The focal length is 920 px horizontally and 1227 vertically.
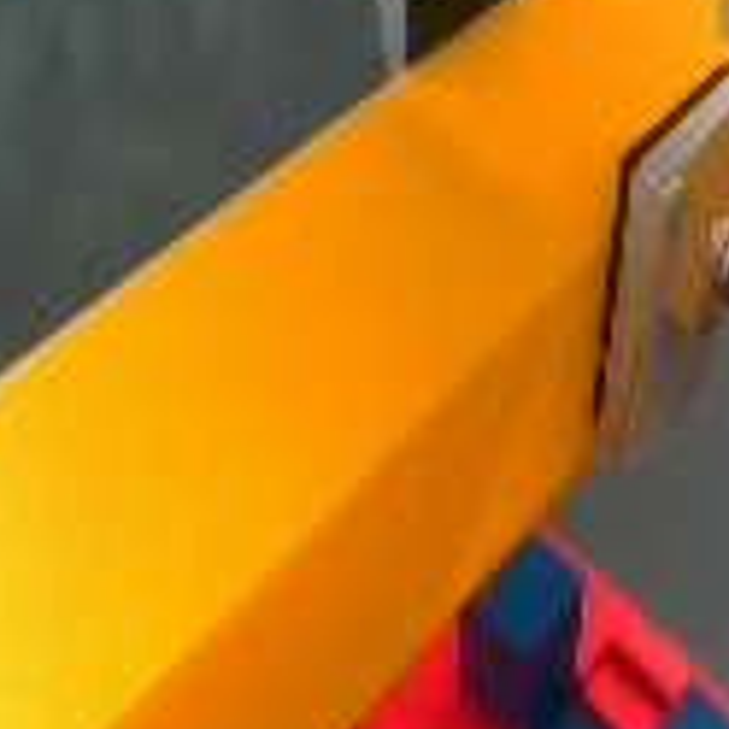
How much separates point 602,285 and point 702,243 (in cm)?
1.8

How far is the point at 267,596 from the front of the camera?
0.106m

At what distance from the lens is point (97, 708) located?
3.80 inches

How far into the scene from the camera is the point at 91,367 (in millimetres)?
122

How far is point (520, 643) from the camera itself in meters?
0.274

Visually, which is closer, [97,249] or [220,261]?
[220,261]

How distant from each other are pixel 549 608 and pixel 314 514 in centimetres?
18.8

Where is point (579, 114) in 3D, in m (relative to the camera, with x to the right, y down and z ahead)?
(0.034, -0.029, 0.143)

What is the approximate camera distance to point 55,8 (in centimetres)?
41.8

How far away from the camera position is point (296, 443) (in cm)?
11.3

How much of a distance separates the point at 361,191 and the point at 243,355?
28 millimetres

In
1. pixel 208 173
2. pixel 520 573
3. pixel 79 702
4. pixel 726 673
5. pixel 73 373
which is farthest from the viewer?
pixel 208 173

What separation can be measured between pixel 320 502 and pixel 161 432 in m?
0.021

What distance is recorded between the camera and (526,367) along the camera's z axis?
0.127 m

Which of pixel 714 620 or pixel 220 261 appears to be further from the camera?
pixel 714 620

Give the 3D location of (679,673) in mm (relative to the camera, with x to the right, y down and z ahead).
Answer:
(114, 84, 319)

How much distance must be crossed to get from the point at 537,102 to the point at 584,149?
0.43 inches

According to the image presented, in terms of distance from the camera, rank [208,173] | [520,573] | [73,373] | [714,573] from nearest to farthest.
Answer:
[73,373] → [520,573] → [714,573] → [208,173]

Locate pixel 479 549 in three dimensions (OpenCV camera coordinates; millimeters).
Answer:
(17, 21, 137)

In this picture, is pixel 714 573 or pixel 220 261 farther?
pixel 714 573

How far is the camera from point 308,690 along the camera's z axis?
12.0cm

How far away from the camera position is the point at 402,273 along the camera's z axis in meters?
0.127

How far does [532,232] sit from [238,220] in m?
0.041
